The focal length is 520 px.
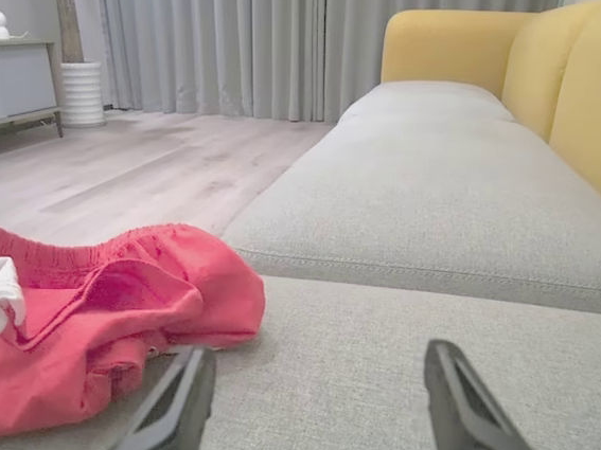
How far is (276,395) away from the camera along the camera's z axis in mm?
270

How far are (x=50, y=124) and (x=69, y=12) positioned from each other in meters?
0.671

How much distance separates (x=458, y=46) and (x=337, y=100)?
1259mm

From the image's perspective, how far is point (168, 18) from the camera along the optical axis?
154.08 inches

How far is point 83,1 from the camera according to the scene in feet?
12.280

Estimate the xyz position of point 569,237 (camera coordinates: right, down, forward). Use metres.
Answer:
(0.317, 0.015, 0.612)

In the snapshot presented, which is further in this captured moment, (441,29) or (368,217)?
(441,29)

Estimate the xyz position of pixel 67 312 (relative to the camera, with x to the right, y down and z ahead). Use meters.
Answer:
(-0.116, 0.044, 0.258)

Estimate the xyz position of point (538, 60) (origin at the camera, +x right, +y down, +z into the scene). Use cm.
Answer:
(79.3, -53.9, 182.3)

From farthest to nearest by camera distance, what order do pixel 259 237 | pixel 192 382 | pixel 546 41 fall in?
pixel 546 41 > pixel 259 237 > pixel 192 382

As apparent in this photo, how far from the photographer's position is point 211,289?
297 millimetres

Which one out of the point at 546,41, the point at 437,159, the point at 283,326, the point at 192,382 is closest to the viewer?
the point at 192,382

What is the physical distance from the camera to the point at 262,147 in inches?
115.28

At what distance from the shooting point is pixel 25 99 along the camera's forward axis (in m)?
2.830

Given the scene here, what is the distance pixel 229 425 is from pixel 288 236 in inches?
15.45

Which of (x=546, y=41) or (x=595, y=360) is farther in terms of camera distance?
(x=546, y=41)

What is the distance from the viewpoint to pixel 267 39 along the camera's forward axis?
3.809 meters

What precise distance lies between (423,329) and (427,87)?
2095mm

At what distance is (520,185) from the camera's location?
0.775 meters

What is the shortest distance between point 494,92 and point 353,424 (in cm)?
267.7

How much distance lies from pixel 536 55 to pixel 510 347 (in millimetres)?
1817

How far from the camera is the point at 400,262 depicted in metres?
0.582

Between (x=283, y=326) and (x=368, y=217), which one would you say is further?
(x=368, y=217)
